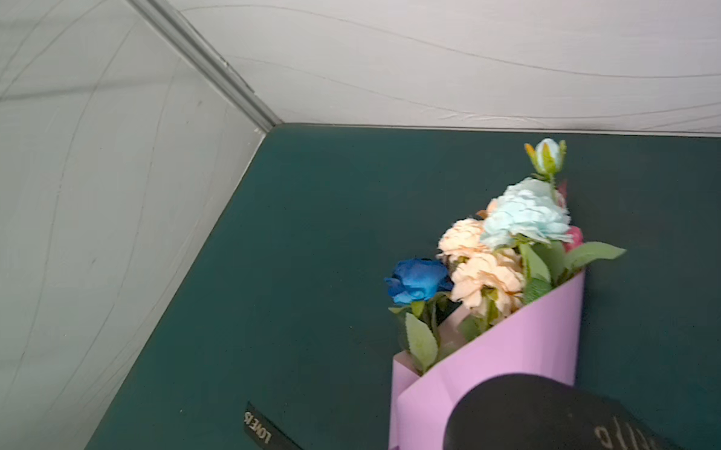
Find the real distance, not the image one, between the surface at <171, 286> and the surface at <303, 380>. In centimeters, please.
36
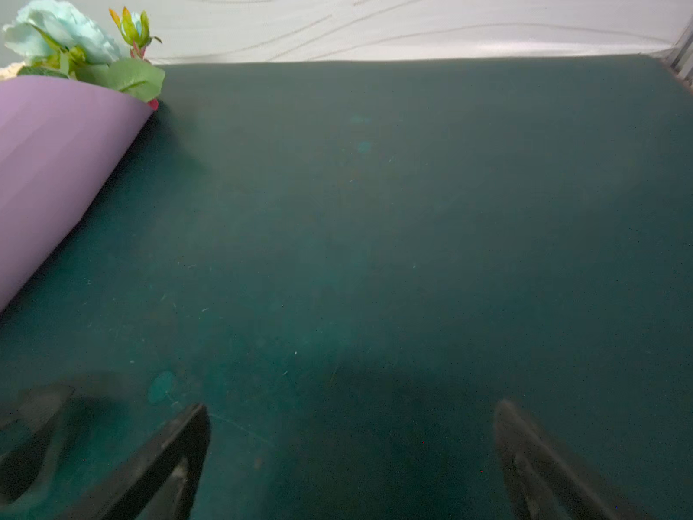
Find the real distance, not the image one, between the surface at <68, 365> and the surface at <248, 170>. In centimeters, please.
17
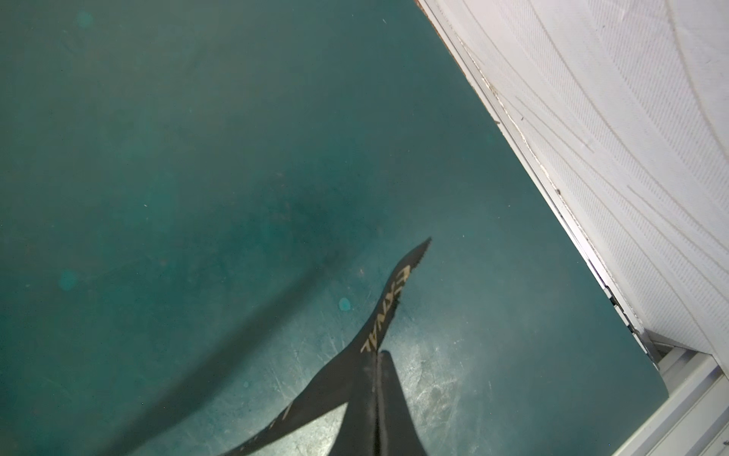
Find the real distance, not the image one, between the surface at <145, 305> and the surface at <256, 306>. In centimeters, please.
8
